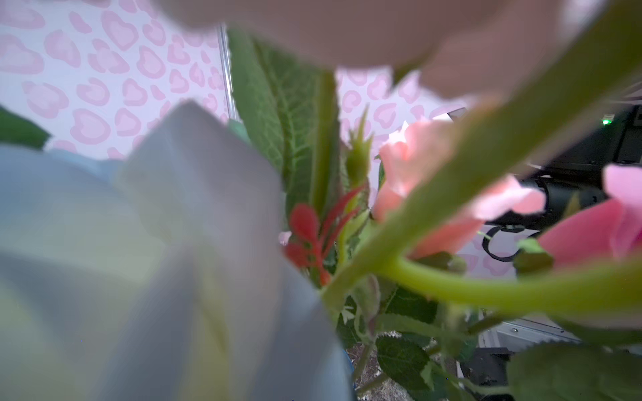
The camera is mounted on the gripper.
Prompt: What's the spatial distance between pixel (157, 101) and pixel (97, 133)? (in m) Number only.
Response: 0.167

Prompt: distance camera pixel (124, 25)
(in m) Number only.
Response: 0.552

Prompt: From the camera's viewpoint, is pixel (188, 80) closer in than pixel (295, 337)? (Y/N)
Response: N

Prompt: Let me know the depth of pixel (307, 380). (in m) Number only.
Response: 0.078

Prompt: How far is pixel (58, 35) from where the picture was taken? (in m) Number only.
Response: 0.459

